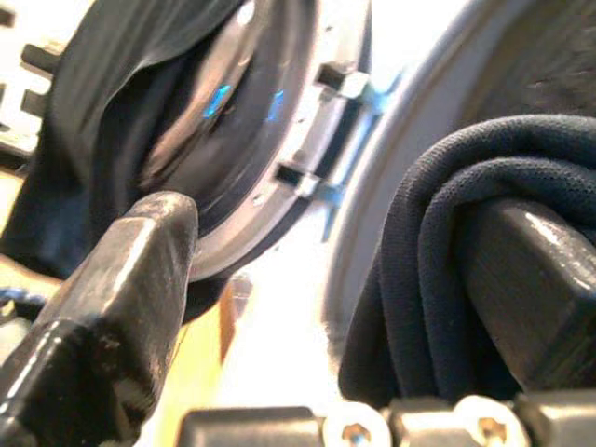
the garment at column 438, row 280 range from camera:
8.8 centimetres
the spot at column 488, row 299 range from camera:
7.9 centimetres
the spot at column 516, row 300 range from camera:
7.0 centimetres
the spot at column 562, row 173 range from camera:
6.8 centimetres
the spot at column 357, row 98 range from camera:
27.9 centimetres
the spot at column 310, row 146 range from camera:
29.2 centimetres
